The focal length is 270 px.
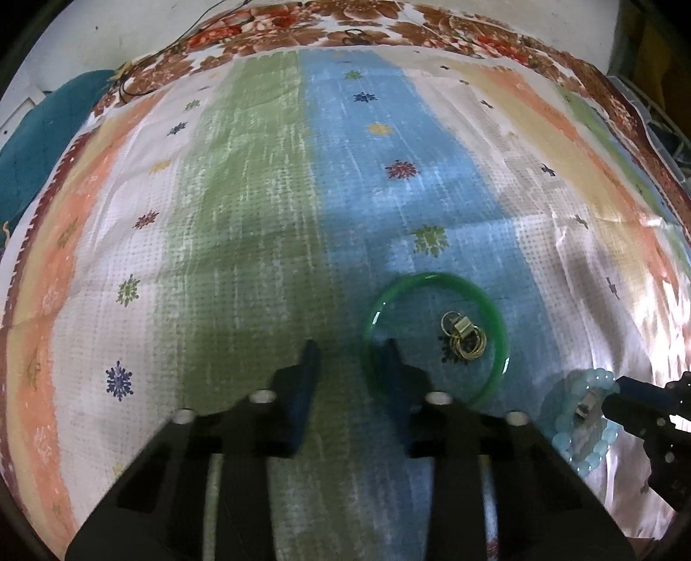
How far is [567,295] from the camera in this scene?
0.404 ft

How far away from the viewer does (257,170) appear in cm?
16.4

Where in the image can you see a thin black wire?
(173,43)

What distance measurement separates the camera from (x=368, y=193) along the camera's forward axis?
15.5cm

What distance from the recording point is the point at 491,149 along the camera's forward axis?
0.179m

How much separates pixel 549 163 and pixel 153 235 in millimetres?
333

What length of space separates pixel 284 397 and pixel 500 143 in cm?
24.9

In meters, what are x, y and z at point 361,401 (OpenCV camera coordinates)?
(0.005, 0.051, 0.108)

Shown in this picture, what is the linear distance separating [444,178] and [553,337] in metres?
0.122

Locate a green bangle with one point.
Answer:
[434,278]

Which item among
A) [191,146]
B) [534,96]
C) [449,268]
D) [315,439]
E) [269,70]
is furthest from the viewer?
[534,96]

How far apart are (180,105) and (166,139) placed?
0.299 ft

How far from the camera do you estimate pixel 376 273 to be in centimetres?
13.3

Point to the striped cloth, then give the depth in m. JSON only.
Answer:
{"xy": [259, 216], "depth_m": 0.148}

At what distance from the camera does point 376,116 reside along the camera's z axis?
194 millimetres

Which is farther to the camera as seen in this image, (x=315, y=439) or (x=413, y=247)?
(x=413, y=247)

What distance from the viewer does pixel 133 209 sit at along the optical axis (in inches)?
5.98

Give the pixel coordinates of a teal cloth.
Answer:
(43,143)

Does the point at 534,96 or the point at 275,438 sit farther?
the point at 534,96

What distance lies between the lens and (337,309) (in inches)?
4.94

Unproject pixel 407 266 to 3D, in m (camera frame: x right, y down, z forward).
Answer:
(0.030, -0.010, 0.134)
